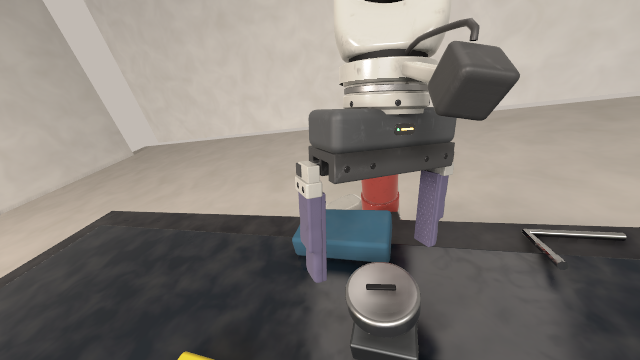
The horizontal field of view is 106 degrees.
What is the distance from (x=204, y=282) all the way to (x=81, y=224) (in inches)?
121.63

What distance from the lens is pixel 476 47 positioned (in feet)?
0.329

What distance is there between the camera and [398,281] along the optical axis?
0.719 ft

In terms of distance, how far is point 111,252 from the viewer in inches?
18.76

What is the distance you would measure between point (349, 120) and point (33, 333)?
522mm

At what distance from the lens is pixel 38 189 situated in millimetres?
3515

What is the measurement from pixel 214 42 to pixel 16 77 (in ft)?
8.798

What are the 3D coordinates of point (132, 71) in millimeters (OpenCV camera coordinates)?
(-3574, -2068, 4603)

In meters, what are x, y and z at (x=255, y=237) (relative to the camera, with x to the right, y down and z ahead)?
(-0.115, 0.103, 0.431)

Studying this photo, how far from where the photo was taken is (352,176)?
16.3cm

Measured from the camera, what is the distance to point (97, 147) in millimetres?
4196

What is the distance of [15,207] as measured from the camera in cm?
330.5

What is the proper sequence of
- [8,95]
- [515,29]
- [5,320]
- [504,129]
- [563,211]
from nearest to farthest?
[5,320] < [563,211] < [504,129] < [515,29] < [8,95]

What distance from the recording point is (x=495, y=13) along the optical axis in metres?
2.756

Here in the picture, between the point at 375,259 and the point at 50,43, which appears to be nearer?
the point at 375,259

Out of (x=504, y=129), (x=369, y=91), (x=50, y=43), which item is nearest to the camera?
(x=369, y=91)

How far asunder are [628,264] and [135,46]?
5.979 m

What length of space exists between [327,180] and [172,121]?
4.244m

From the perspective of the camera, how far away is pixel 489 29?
2.838 metres

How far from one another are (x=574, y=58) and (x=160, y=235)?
421.5cm

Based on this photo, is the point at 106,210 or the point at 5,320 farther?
the point at 106,210

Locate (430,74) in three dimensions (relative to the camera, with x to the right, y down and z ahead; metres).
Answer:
(0.056, -0.053, 0.122)

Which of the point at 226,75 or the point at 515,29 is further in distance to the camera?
the point at 226,75
